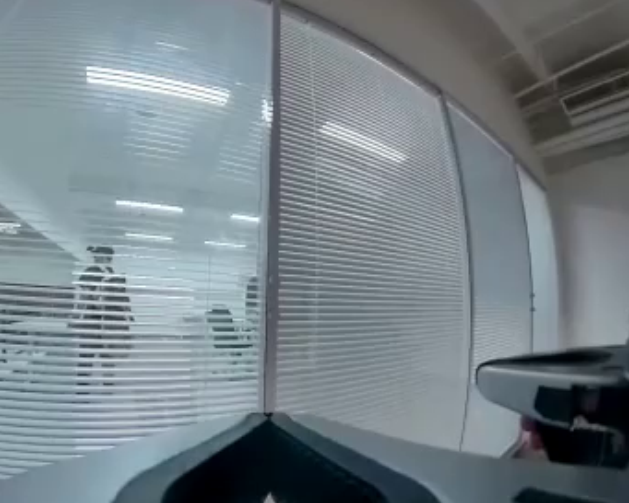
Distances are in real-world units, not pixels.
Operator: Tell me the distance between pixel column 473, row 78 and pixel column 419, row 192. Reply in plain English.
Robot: Just about 152.3 cm.
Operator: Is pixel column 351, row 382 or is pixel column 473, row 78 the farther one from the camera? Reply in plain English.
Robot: Pixel column 473, row 78 is further.
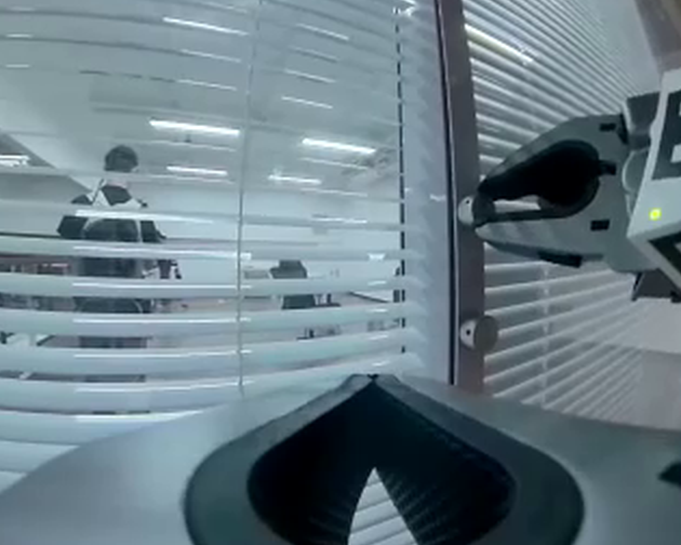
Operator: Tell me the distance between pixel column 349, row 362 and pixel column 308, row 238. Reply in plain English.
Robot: Just about 9.1 cm.
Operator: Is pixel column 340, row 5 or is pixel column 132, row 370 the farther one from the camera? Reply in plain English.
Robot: Pixel column 340, row 5 is further.
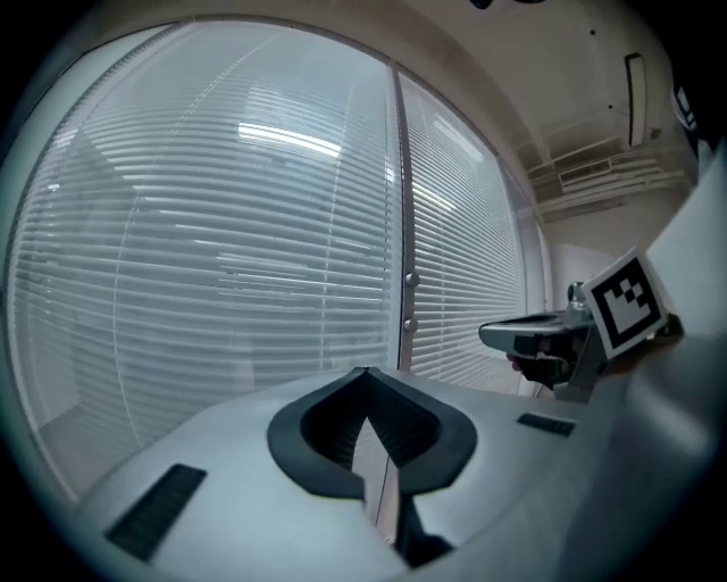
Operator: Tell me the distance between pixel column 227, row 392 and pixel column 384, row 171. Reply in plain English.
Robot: Just about 55.6 cm.
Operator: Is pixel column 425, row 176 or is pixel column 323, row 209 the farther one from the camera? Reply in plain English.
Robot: Pixel column 425, row 176 is further.
